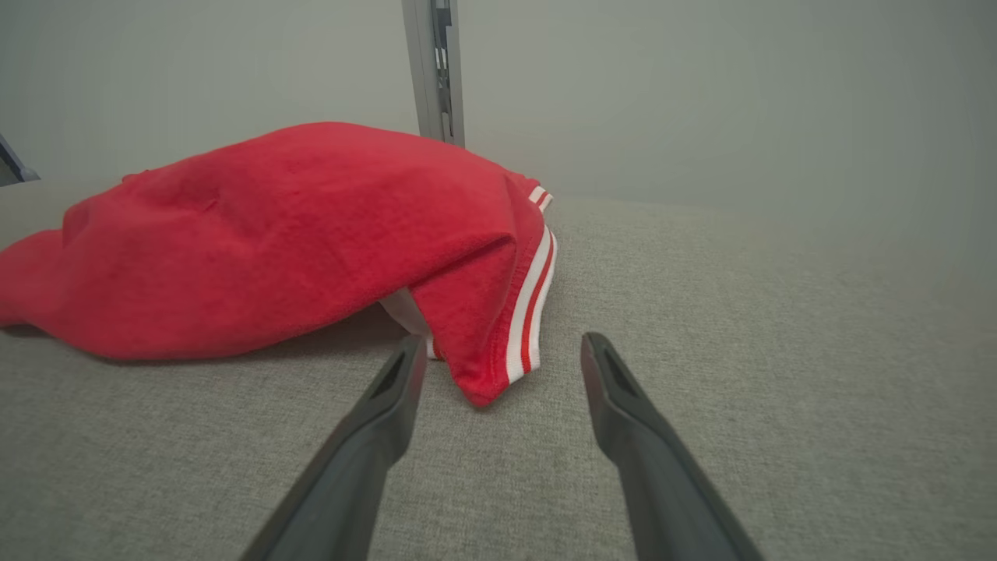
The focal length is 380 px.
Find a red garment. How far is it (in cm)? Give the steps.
Location: (244, 242)
Edges: (266, 345), (294, 127)
Size in pixels = sqrt((294 - 266)^2 + (345 - 127)^2) = 220 px
Actual size ≈ 10.3 cm
Depth = focal length * actual size / size in pixels = 380 * 10.3 / 220 = 17.8 cm
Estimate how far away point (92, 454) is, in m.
0.145
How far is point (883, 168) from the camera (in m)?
0.508
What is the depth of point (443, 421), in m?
0.156
